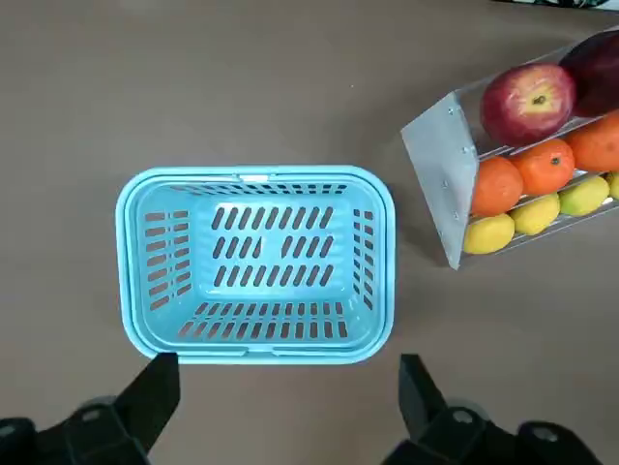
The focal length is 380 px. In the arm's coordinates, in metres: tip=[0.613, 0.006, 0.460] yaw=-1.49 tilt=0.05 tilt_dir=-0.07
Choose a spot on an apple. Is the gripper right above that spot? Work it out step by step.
Apple: at (527, 102)
Spot straight below the gripper: (308, 247)
Offset right in the image ≈ 0.206 m
Offset up in the image ≈ 0.158 m
Image right, in the arm's axes = (cos(yaw), sin(yaw)) = (cos(-1.49), sin(-1.49)) = (0.081, -0.997)
Image up, in the arm's axes = (-sin(yaw), cos(yaw)) = (0.997, 0.081)
Move = offset right · image right + offset up · image up = 0.206 · (0.081, -0.997) + 0.158 · (0.997, 0.081) = (0.174, -0.193) m
Goal = tip + move = (0.613, 0.006) + (0.174, -0.193) = (0.787, -0.187) m
Length of the move = √(0.174² + (-0.193)²) = 0.260 m
Lined up (within 0.02 m)? 0.260 ≥ 0.02, so no
